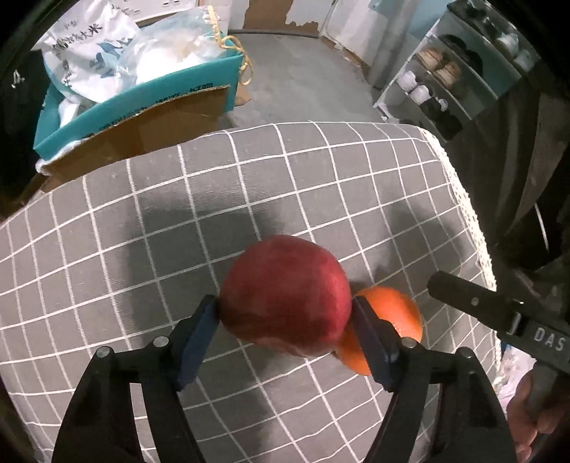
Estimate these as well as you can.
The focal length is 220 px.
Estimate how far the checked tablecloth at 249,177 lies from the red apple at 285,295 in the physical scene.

Best guess: 0.102 m.

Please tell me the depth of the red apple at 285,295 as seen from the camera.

Looks like 0.091 m.

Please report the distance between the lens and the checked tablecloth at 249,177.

Around 0.159 m.

